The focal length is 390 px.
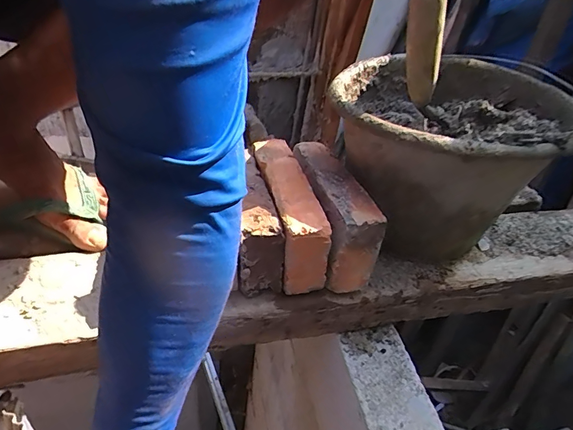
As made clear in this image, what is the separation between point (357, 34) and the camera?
1.978 ft

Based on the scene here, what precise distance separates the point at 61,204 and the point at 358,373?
1.217ft

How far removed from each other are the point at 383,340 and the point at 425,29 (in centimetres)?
31.7

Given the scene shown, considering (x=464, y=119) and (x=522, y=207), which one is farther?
(x=522, y=207)

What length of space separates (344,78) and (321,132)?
29.4 cm

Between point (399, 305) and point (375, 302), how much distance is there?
38mm

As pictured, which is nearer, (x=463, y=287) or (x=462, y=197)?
(x=462, y=197)

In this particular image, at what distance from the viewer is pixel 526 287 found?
48.7 cm

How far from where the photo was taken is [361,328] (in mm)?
453

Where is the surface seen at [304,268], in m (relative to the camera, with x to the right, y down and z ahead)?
(0.016, 0.051, 0.368)

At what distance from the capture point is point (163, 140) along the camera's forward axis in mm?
177

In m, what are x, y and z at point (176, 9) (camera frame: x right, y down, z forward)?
(-0.042, -0.077, 0.148)

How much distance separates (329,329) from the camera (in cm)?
43.3

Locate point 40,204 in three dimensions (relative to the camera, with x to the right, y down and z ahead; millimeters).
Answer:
(-273, -12, 414)

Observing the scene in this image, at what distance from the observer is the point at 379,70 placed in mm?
496

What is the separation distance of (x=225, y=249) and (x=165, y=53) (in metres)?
0.110

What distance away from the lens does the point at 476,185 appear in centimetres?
37.5

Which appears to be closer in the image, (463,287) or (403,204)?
(403,204)

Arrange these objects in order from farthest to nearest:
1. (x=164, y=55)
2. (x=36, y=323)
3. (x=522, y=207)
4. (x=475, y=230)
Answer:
1. (x=522, y=207)
2. (x=475, y=230)
3. (x=36, y=323)
4. (x=164, y=55)

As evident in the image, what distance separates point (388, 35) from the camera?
1855 millimetres

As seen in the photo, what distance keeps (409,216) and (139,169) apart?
313 millimetres

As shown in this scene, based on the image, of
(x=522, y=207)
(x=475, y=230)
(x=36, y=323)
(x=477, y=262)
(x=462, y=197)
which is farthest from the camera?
(x=522, y=207)

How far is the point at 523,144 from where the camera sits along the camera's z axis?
1.110ft
